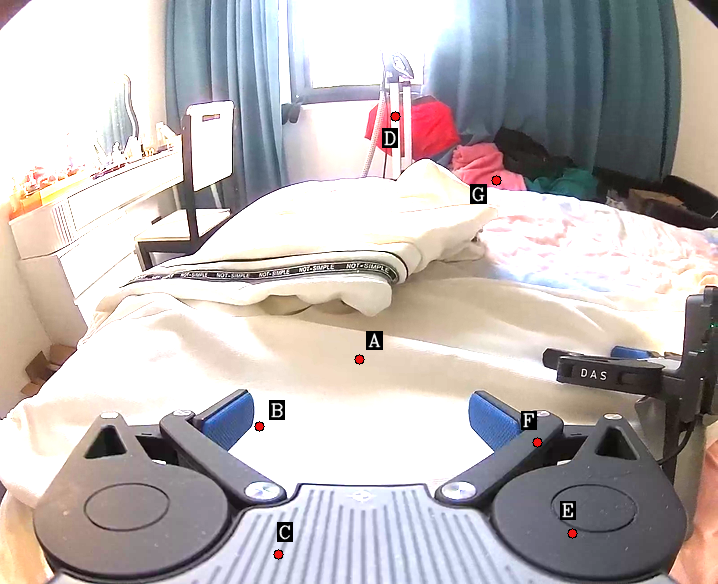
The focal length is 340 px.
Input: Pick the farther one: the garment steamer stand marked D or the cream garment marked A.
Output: the garment steamer stand
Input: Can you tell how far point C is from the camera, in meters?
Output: 0.044 metres
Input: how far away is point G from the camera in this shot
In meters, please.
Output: 1.279 metres
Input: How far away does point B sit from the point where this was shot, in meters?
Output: 0.232 metres
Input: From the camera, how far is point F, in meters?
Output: 0.076 metres
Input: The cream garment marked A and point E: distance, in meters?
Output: 0.249 metres
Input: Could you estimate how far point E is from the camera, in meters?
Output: 0.042 metres
